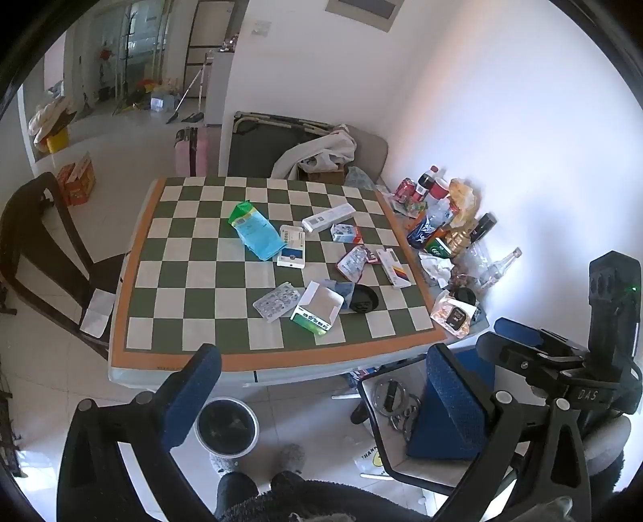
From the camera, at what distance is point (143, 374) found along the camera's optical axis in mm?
389

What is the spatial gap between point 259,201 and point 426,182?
2.413ft

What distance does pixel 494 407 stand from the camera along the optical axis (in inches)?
2.49

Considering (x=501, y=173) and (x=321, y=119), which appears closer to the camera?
(x=501, y=173)

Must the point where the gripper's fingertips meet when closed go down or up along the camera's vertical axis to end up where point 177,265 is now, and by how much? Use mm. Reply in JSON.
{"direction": "up", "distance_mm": 53}

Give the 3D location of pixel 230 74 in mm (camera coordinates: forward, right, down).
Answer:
(946, -509, -1083)

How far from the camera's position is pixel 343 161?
1345mm

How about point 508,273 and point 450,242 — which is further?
point 450,242

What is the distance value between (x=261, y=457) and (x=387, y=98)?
6.817 feet

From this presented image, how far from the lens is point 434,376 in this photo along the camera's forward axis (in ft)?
0.337

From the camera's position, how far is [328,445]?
41.00 inches

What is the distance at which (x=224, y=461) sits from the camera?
32.28 inches

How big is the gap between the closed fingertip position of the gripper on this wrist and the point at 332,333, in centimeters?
48.8

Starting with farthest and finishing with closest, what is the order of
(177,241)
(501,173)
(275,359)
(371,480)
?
(371,480), (501,173), (177,241), (275,359)

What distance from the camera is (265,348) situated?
0.527 meters

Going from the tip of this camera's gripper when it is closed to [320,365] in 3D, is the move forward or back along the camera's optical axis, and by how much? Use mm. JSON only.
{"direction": "forward", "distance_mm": 418}

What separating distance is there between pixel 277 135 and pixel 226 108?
0.363m

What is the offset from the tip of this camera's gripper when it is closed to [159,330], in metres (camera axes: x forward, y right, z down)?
(0.325, -0.370, 0.097)

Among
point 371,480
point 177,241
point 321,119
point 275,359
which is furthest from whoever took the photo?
point 321,119

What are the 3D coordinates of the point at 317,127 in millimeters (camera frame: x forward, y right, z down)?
(1313, -39, -883)

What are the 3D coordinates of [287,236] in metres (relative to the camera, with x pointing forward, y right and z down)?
(0.729, -0.109, -0.108)

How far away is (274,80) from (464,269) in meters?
1.354

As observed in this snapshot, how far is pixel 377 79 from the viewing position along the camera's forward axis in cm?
107.8

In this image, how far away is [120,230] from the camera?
127.2cm

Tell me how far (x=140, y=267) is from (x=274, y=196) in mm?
502

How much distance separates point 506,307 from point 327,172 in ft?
3.803

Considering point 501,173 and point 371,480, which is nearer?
point 501,173
